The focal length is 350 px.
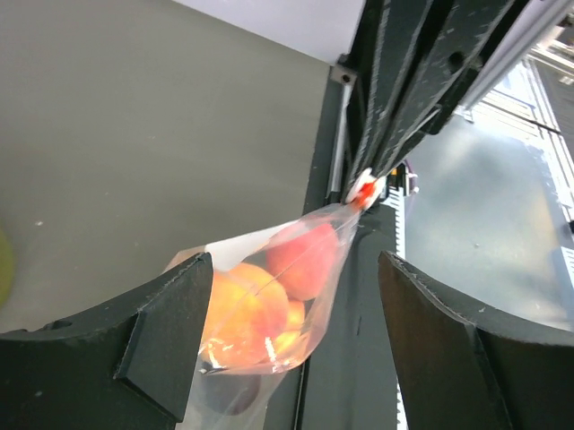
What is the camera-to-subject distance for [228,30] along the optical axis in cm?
68.3

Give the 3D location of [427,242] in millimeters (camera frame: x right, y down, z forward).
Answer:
(218, 43, 561)

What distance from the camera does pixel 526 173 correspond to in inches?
29.74

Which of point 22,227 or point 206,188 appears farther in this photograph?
point 206,188

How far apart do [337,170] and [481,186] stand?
0.311 m

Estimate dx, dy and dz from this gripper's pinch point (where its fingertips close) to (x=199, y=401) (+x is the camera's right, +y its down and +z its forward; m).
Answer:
(-0.096, 0.172, 0.208)

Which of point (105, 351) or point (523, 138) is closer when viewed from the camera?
point (105, 351)

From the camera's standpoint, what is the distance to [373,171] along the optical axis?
0.173 m

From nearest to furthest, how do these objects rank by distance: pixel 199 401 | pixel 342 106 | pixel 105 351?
pixel 105 351
pixel 199 401
pixel 342 106

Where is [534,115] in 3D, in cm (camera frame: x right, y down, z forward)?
(64.1, -26.5, 91.3)

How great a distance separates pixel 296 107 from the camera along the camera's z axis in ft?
2.079

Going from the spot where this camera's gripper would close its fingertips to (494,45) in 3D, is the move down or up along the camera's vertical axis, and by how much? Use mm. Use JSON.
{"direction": "up", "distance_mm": 107}

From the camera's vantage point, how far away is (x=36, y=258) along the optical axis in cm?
37.4

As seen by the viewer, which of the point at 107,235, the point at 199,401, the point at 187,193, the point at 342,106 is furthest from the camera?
the point at 342,106

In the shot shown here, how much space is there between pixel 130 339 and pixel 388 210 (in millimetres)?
527

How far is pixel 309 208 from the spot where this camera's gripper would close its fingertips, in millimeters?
382

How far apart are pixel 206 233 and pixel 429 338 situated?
1.279 feet

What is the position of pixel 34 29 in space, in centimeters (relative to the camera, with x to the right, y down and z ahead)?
(-39.4, -28.6, 53.2)

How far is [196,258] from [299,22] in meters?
0.703

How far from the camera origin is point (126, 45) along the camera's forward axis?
0.575 m

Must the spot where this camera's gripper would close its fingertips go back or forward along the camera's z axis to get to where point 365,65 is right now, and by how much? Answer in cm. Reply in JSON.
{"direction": "forward", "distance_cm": 4.2}

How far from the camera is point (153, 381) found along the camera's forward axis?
90 millimetres

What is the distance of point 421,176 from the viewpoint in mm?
638

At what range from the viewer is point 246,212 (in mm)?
487

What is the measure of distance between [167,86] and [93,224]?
0.265m

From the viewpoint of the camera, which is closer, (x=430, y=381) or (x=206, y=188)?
(x=430, y=381)

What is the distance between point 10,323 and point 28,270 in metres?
0.056
